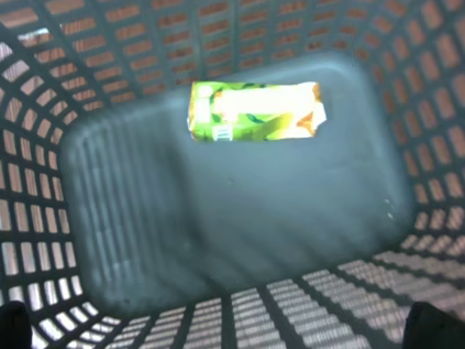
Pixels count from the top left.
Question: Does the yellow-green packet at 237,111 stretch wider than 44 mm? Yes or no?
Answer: Yes.

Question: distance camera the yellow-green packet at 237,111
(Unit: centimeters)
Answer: 35.6 cm.

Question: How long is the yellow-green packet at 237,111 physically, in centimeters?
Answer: 13.8 cm.

